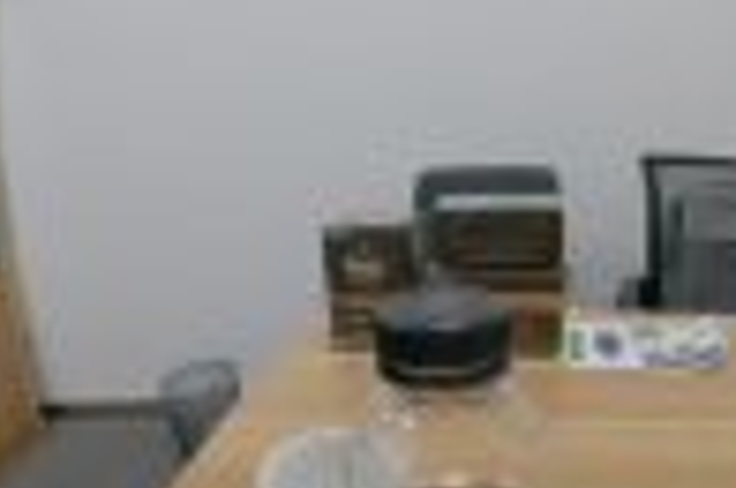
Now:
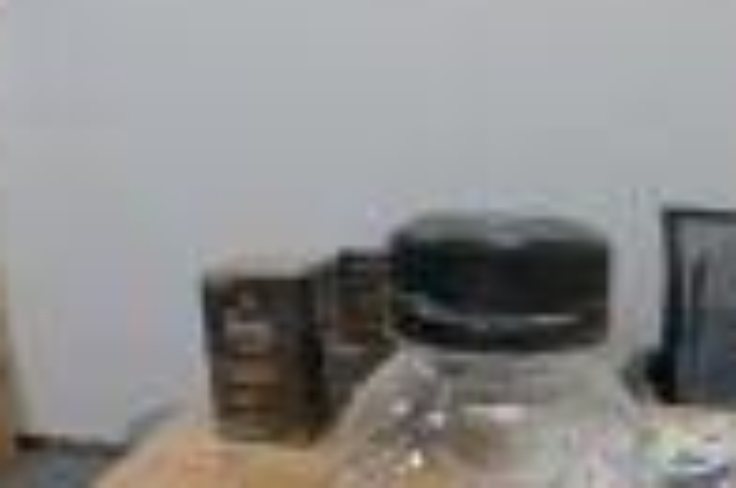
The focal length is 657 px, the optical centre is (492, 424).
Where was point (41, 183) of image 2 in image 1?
[53, 164]
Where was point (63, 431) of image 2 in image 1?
[86, 395]
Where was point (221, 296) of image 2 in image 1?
[340, 244]
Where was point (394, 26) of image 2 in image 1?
[390, 1]
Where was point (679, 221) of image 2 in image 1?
[657, 166]
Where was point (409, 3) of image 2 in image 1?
out of view
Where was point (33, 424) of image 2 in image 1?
[55, 392]
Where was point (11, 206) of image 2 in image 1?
[22, 187]
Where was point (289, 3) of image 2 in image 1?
out of view
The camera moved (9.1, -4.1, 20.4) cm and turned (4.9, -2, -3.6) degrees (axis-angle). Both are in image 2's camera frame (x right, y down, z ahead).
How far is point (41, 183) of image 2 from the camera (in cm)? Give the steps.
Same point in image 1: (53, 164)
Lens distortion: too large to triangulate
Depth by eye ≈ 169.0 cm
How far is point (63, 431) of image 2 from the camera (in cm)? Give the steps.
Same point in image 1: (86, 395)
Lens distortion: too large to triangulate
Depth by eye ≈ 202.6 cm
